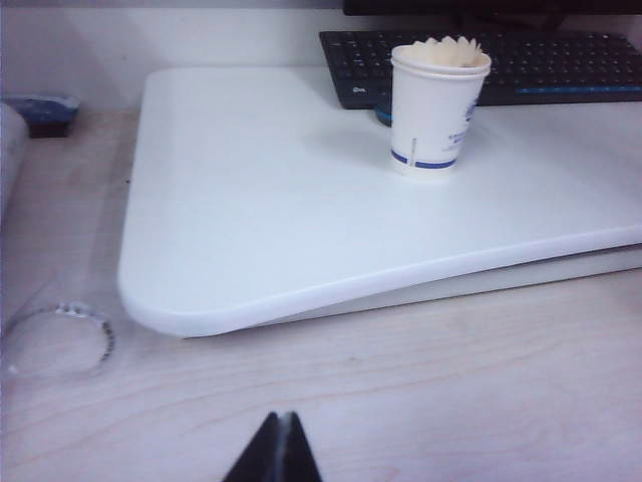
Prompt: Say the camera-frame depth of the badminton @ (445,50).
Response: 343 mm

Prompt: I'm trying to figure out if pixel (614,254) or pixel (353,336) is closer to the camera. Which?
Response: pixel (353,336)

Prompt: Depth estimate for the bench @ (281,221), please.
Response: 299 mm

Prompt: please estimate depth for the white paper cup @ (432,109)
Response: 327 mm

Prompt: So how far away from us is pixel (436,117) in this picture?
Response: 330 mm

